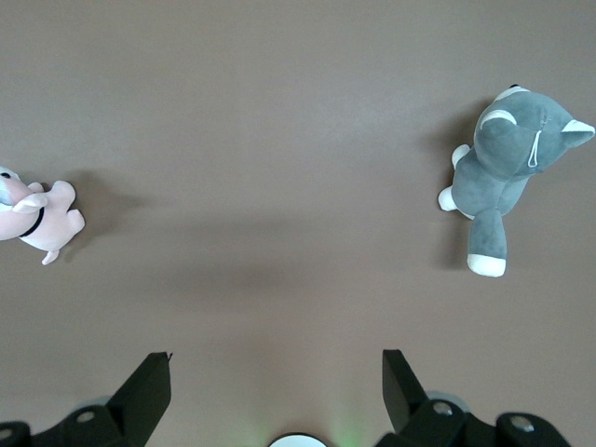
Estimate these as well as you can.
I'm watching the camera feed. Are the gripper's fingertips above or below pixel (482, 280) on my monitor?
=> below
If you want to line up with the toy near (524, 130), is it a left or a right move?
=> right
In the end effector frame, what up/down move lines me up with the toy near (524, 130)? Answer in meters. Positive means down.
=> -0.144
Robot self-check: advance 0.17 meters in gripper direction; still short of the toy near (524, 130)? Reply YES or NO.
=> YES
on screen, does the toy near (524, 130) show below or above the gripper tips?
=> above
